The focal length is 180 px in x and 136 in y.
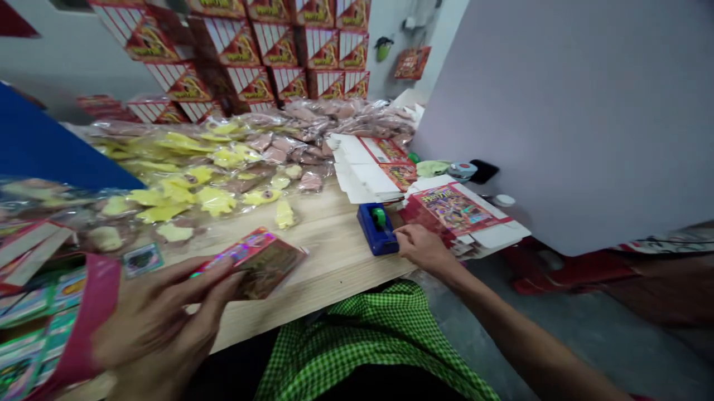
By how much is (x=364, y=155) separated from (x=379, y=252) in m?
0.378

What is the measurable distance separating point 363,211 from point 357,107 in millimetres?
610

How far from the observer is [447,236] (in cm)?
34.7

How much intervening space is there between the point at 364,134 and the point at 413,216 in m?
0.431

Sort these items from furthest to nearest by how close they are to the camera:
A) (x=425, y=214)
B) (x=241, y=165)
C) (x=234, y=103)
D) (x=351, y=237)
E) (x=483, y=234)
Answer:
(x=234, y=103)
(x=241, y=165)
(x=351, y=237)
(x=425, y=214)
(x=483, y=234)

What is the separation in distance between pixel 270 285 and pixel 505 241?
0.413 m

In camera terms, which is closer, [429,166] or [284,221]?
[284,221]

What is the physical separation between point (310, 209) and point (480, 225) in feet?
1.334

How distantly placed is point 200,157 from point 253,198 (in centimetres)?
25.7

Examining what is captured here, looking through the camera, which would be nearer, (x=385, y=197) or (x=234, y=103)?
(x=385, y=197)

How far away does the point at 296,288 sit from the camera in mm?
334

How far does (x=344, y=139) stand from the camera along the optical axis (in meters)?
0.595

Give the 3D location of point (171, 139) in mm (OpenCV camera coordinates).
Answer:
(-536, -244, 520)

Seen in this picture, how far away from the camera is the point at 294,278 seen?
0.351 metres

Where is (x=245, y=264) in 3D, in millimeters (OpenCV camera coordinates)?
(-113, 90, 186)

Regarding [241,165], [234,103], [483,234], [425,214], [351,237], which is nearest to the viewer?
[483,234]

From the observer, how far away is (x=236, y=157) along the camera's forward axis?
1.597 feet

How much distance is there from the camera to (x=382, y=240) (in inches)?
14.01

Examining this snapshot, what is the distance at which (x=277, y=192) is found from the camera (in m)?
0.525

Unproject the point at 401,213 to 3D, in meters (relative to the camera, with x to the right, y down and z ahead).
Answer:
(0.138, 0.044, 0.479)

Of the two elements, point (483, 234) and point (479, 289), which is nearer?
point (479, 289)

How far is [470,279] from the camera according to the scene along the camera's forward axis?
23.2cm

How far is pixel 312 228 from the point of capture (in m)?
0.440
